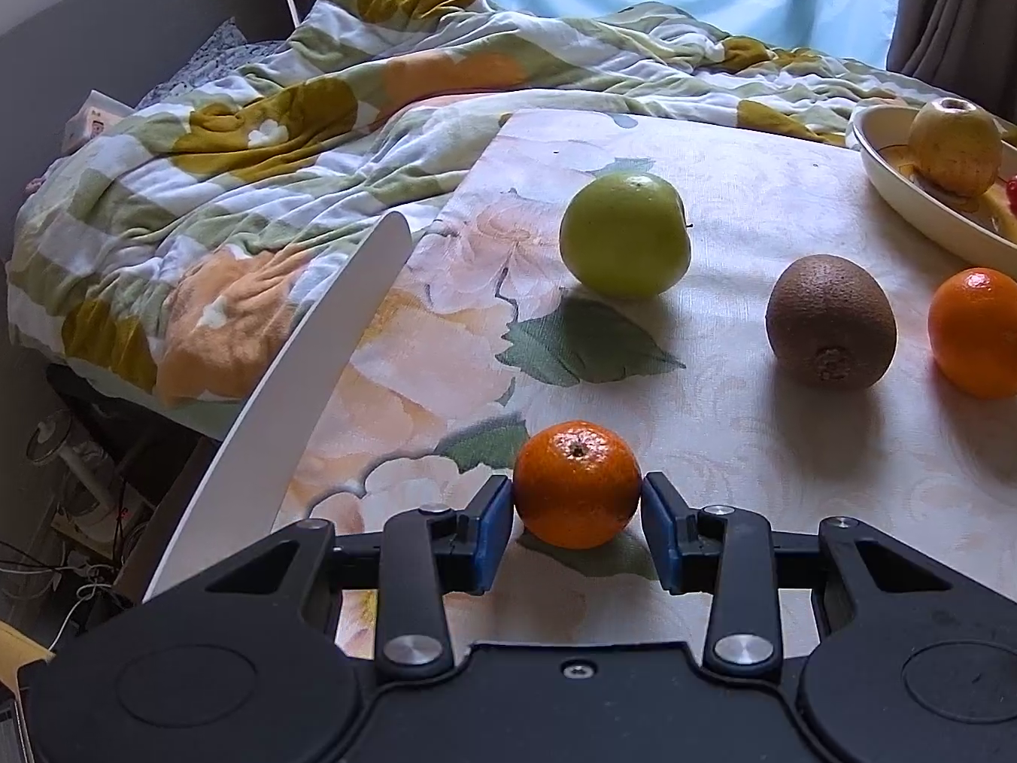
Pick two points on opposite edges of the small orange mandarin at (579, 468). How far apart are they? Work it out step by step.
Physical size ~ 3.4 cm
Edge pixels: (566, 548), (587, 421)
Size in the image = sqrt((587 - 566)**2 + (548 - 421)**2) = 129 px
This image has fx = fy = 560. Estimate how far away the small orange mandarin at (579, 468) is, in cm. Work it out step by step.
Distance = focal length * physical size / size in the image = 560 * 3.4 / 129 = 14.8 cm
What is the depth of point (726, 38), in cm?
106.9
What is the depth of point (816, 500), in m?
0.171
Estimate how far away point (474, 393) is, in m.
0.203
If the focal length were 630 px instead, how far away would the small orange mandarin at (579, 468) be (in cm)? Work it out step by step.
Distance = focal length * physical size / size in the image = 630 * 3.4 / 129 = 16.6 cm
